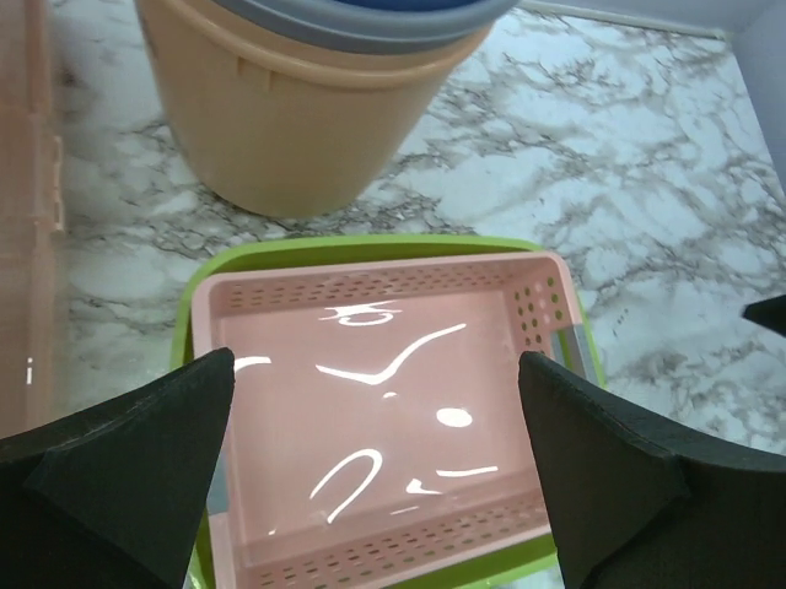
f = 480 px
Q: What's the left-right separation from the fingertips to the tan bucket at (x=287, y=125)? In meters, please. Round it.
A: left by 0.06
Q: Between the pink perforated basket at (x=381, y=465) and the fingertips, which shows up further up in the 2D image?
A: the fingertips
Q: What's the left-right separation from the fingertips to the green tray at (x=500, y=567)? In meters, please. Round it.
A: right by 0.08
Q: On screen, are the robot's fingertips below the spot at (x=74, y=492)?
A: no
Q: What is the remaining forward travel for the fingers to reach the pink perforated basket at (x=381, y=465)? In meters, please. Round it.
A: 0.07
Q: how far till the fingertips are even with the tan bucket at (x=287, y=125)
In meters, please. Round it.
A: 0.19
